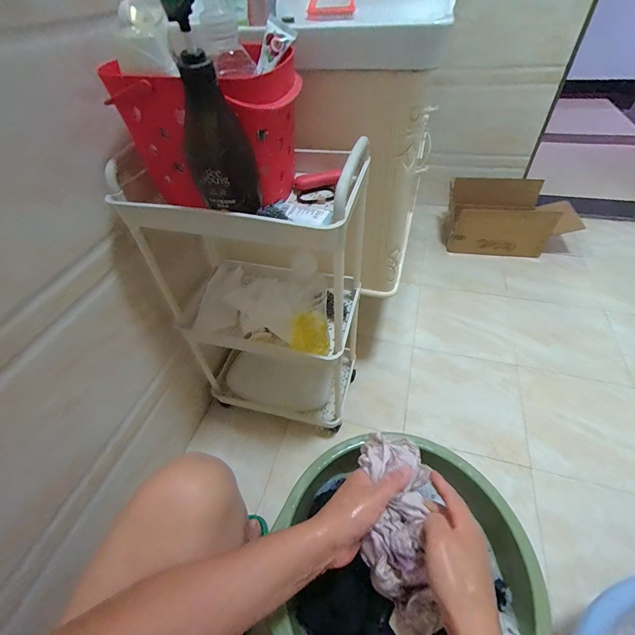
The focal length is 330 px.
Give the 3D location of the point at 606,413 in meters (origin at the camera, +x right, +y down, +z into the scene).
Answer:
(0.748, 0.249, 0.847)

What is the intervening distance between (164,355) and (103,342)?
13.3cm

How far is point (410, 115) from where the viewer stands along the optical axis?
0.507m

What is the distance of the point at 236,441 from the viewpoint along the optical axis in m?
0.881

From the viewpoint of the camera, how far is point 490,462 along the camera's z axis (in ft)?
2.563

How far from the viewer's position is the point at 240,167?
40.4 centimetres

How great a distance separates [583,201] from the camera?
1424 mm

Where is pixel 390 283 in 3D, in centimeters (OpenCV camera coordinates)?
(16.6, -7.6, 74.4)

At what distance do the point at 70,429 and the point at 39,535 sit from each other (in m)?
0.155

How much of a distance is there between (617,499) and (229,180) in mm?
1016

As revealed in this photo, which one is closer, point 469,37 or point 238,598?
point 238,598

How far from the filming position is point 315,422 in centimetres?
84.2

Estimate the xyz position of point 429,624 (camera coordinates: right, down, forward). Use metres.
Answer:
(0.118, 0.322, 0.344)

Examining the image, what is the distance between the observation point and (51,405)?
1.639 feet

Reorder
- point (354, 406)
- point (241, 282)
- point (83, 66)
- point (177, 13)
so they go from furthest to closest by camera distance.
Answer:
point (354, 406) > point (241, 282) > point (83, 66) > point (177, 13)

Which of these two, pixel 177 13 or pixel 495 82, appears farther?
pixel 495 82

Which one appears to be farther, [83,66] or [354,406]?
[354,406]

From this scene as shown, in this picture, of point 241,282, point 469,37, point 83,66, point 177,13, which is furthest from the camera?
point 469,37

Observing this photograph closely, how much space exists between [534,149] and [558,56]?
0.305 metres

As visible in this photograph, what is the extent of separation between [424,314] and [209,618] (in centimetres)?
95.8

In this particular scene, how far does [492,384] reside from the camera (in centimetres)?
90.8

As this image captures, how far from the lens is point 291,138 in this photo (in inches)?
18.51

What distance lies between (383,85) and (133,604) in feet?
2.216
